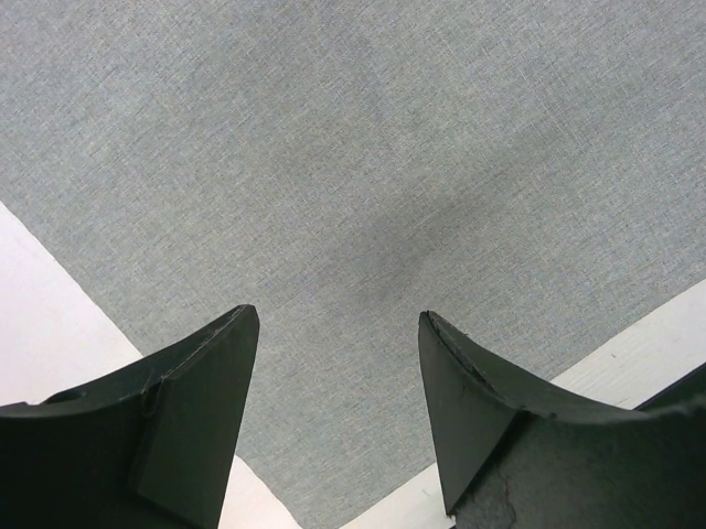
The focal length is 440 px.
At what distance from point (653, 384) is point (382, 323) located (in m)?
0.188

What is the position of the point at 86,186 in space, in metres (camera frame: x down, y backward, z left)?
(-0.055, -0.287, 0.176)

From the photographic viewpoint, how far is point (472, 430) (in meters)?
0.084

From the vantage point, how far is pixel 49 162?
11.19 inches

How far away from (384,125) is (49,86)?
0.706ft

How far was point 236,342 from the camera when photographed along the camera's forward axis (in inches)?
4.98

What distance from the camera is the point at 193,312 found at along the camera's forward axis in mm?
301

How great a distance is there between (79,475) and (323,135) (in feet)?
0.788

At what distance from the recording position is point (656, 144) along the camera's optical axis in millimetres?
257

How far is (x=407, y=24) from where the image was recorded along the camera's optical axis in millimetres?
252

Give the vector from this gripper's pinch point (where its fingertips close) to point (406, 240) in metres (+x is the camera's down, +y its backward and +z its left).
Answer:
(-0.035, -0.130, -0.041)

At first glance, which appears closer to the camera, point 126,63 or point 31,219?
point 126,63

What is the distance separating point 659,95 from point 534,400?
0.263 metres

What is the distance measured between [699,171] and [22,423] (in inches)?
13.12

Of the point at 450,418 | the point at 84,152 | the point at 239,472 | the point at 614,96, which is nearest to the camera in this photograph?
the point at 450,418

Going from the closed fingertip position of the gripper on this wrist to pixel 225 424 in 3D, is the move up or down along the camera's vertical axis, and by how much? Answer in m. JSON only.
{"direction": "down", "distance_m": 0.025}

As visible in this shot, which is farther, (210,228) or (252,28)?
(210,228)

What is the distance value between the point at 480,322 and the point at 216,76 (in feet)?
0.754

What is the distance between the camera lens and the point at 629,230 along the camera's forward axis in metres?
0.269

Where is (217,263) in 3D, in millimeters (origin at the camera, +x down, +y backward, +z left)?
(-4, -292, 89)

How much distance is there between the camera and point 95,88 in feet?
0.892

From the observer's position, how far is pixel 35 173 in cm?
28.7

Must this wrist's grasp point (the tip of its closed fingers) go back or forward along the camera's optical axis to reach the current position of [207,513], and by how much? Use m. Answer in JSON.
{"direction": "back", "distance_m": 0.046}

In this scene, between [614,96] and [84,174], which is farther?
[84,174]

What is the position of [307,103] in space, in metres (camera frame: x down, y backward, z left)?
(-0.102, -0.265, 0.027)

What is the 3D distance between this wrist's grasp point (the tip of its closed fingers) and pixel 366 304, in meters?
0.142

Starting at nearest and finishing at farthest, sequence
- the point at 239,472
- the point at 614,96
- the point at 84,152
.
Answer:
the point at 614,96, the point at 84,152, the point at 239,472
